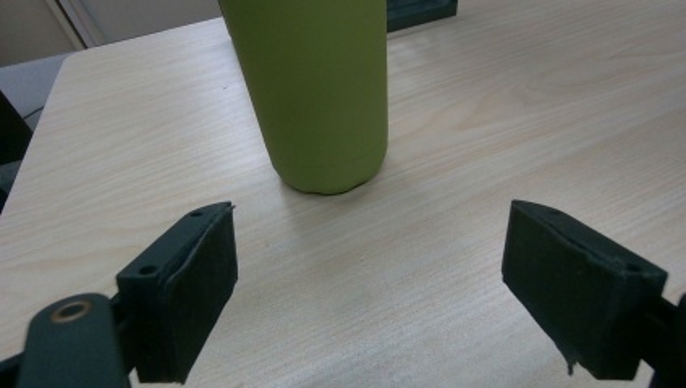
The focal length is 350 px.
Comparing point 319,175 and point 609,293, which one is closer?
point 609,293

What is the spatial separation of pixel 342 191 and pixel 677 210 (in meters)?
0.164

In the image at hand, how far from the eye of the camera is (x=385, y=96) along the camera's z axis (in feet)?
0.589

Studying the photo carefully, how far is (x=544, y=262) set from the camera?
0.262 ft

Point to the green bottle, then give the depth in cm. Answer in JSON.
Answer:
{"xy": [313, 89], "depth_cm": 15.4}

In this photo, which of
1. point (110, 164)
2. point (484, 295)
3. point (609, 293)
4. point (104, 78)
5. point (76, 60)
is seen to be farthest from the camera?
point (76, 60)

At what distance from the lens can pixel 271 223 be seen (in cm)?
18.8

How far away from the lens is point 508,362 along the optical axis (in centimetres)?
12.7

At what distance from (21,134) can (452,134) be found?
1278mm

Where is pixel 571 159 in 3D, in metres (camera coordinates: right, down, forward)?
(0.132, -0.020, 0.201)

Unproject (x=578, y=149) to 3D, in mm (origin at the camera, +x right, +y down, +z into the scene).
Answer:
(139, -27, 206)

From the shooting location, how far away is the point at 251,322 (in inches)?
5.86

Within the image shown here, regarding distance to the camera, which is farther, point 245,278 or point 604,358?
point 245,278

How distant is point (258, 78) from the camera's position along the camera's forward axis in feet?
0.518

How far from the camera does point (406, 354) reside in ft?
0.437

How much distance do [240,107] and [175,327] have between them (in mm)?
238

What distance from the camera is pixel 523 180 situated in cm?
19.3

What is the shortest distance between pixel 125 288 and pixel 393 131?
19.6 centimetres
